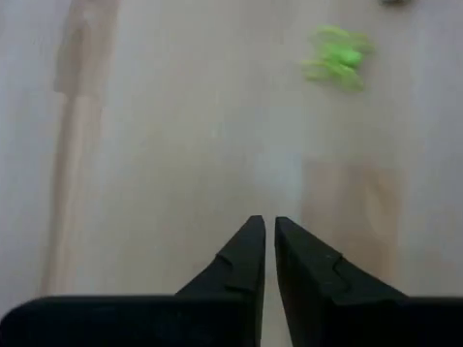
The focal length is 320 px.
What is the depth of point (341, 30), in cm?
13.8
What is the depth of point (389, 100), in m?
0.14
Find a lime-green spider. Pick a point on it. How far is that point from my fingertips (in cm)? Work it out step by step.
Where the fingertips would meet: pixel (271, 230), depth ≈ 11.0 cm
Lime-green spider: pixel (336, 58), depth ≈ 13.6 cm
Ahead = object depth − fingertip depth = 13.6 − 11.0 = 2.6 cm
Right of the fingertips ≈ 3.1 cm
Down from the fingertips ≈ -7.0 cm
Distance = √(ahead² + right² + down²) = √(2.6² + 3.1² + (-7.0)²) = 8.1 cm
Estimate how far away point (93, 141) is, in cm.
13.0
